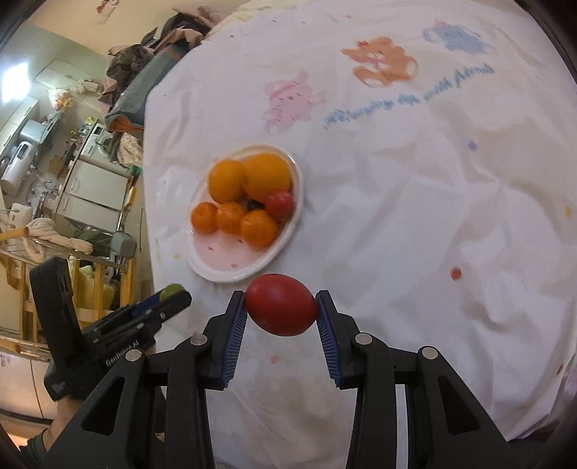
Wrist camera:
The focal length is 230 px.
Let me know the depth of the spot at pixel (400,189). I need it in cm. 19.8 centimetres.
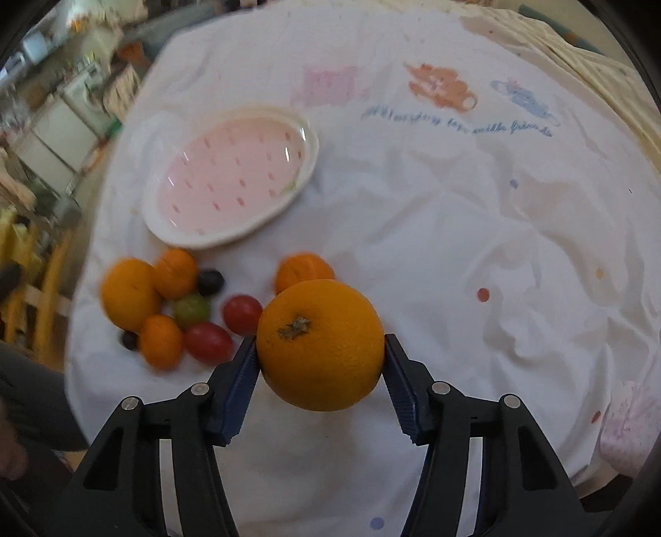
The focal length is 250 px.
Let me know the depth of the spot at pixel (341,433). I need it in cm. 13.4 centimetres.
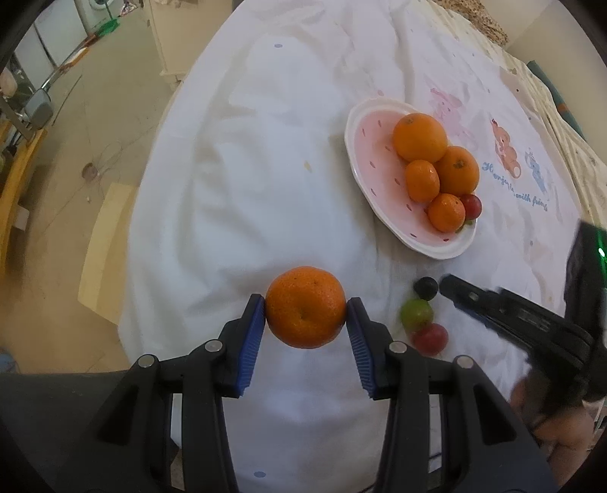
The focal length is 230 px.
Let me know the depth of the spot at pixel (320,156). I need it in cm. 19.9 centimetres.
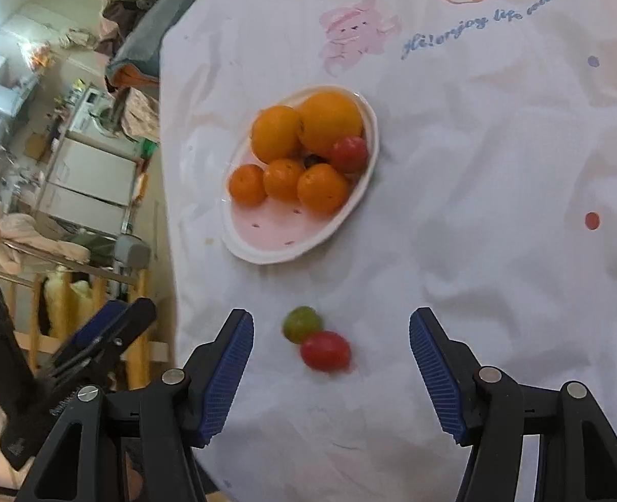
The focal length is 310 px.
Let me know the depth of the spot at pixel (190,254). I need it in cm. 37.1 centimetres.
